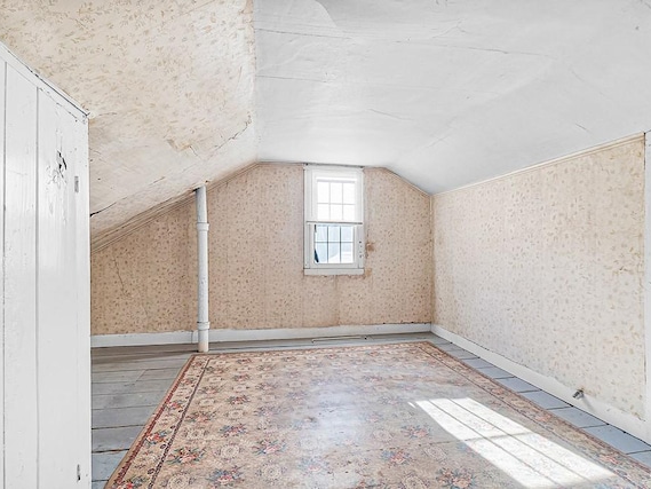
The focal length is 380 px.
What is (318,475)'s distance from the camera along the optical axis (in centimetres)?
196

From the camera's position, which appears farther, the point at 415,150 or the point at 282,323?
the point at 282,323

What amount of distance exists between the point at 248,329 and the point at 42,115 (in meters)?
3.78

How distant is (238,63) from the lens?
2.04 meters

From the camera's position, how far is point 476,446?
7.34 ft

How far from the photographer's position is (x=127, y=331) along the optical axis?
177 inches

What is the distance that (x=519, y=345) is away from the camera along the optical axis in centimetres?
337

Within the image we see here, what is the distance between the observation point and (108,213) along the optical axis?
10.2ft

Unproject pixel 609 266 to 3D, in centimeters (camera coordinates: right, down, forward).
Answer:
(188, 14, 251)

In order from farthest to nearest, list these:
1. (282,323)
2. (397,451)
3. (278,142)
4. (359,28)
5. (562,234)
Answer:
1. (282,323)
2. (278,142)
3. (562,234)
4. (397,451)
5. (359,28)

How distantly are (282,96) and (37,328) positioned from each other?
199 cm

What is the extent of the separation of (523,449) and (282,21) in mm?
2618

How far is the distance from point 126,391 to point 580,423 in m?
3.37

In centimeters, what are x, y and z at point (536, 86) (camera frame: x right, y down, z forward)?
(125, -94, 225)

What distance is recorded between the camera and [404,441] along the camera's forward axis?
2293mm

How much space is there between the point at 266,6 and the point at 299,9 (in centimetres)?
14

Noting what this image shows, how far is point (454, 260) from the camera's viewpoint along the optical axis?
15.0 feet

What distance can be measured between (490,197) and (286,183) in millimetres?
2397

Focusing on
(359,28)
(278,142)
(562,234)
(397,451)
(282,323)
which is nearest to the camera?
(359,28)

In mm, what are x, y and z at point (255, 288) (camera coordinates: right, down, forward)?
(-871, 543, 4757)

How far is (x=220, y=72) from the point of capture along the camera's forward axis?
6.70ft

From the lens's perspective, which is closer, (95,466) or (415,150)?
(95,466)

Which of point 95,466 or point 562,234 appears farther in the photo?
point 562,234
